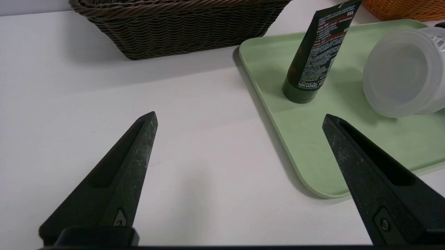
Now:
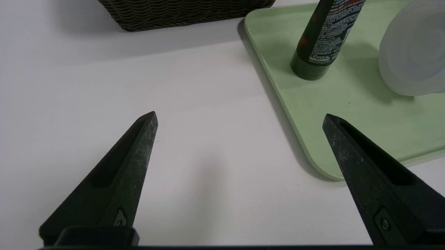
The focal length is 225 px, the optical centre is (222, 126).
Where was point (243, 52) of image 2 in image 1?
[238, 78]
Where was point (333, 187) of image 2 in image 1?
[324, 205]
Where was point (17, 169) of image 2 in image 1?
[26, 191]
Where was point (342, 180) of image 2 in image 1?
[331, 198]
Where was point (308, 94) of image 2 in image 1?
[298, 117]
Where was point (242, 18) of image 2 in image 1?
[237, 47]
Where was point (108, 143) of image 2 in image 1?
hidden
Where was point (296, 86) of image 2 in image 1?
[288, 110]
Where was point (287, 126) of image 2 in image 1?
[280, 147]
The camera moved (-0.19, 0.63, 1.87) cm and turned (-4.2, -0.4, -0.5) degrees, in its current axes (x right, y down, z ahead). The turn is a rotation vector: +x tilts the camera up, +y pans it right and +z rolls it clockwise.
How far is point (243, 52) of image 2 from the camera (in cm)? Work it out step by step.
Match in image 1: (238, 78)
Lens distortion: small
Corrected for the turn = (238, 78) rotated by (4.2, 0.4, 0.5) degrees = (240, 61)
Shift in y = 61 - 52 = 9 px, too small to triangulate
Depth by eye ≈ 30.7 cm
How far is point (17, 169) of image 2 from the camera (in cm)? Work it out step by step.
Match in image 1: (26, 191)
Lens distortion: small
Corrected for the turn = (26, 191) rotated by (4.2, 0.4, 0.5) degrees = (32, 171)
Shift in x = 32 - 17 = 15 px
Pixels from centre = 32 - 222 = -190 px
Depth = (focal length * move right - pixels from centre * move ahead) / shift = (225 * (-0.19) - (-190) * 1.87) / 15 = (-42.75 - (-355.3)) / 15 = 312.55 / 15 = 20.8 cm
